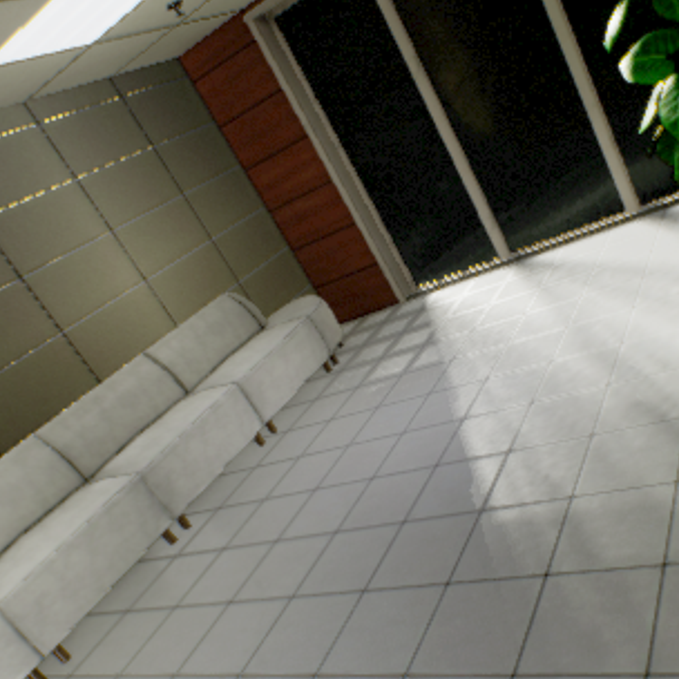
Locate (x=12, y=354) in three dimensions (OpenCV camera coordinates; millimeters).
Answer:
(-2405, 136, 5745)

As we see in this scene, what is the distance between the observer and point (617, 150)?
6311 mm

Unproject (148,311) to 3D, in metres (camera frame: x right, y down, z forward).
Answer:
(-1.67, -0.22, 6.76)

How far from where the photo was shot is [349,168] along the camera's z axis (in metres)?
7.77

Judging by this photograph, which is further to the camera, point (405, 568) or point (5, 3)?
point (5, 3)

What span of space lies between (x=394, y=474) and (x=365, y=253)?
4.00 meters

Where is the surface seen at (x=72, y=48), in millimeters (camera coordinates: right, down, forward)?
(-1901, -2111, 5698)

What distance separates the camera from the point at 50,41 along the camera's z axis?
523 cm

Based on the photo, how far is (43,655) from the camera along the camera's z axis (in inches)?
175

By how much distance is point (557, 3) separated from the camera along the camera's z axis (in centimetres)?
599

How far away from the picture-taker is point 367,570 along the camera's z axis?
3621 millimetres

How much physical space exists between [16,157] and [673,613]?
5.91 m

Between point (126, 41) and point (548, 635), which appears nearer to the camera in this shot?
point (548, 635)

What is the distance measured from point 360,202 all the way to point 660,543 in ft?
18.8

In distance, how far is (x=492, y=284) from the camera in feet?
22.6

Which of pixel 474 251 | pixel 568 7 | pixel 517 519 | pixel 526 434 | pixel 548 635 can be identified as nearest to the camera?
pixel 548 635

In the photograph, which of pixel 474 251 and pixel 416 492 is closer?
pixel 416 492

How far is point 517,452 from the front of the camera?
3854 millimetres

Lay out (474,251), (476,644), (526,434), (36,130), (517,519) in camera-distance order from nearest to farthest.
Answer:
(476,644) < (517,519) < (526,434) < (36,130) < (474,251)

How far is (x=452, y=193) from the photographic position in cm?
734

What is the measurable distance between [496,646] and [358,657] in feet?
2.26

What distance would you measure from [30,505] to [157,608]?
1337 mm

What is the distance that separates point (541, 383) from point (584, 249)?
2.43 meters
